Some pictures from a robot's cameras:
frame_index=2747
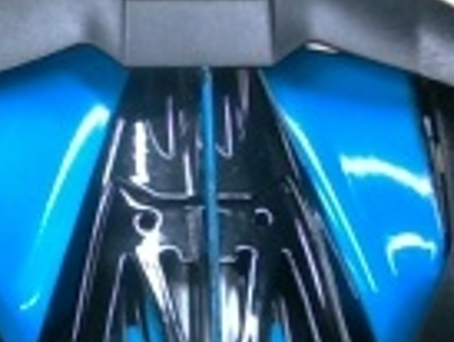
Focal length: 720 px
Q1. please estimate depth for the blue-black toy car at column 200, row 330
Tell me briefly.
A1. Roughly 75 mm from the viewpoint.

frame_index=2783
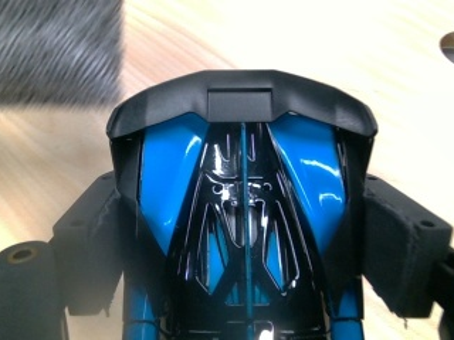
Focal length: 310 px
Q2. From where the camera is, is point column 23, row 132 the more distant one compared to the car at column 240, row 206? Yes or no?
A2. Yes

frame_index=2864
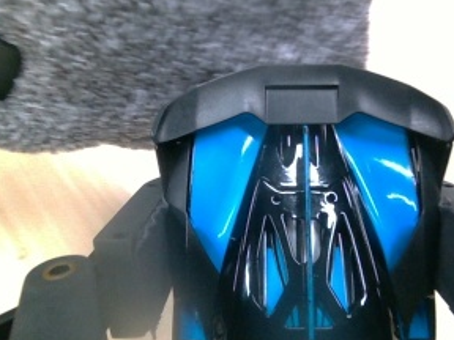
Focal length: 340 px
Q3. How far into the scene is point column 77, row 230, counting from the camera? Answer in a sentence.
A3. The camera is 185 mm from point column 77, row 230.

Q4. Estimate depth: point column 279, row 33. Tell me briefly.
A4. Close to 89 mm.

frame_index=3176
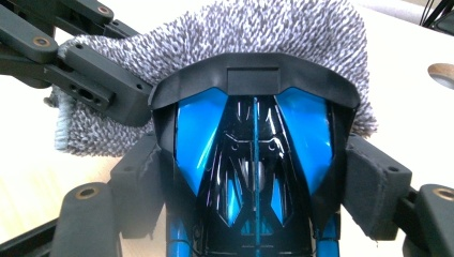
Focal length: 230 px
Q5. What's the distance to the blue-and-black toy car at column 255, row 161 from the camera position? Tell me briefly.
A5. Depth: 77 mm.

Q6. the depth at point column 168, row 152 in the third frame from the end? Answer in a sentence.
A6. It's about 75 mm away.

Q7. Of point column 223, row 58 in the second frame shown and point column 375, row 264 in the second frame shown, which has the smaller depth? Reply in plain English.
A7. Point column 375, row 264 in the second frame shown, I think.

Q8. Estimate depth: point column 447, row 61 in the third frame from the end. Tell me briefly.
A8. Roughly 251 mm from the viewpoint.

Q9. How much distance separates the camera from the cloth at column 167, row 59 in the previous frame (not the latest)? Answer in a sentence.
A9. I'd say 93 mm.

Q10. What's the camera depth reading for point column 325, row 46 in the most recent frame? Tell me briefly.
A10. Approximately 96 mm.

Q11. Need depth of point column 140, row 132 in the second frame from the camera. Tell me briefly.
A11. Close to 75 mm.

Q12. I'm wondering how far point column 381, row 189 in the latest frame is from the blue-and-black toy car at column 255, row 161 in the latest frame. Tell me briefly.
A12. About 36 mm, straight-line.

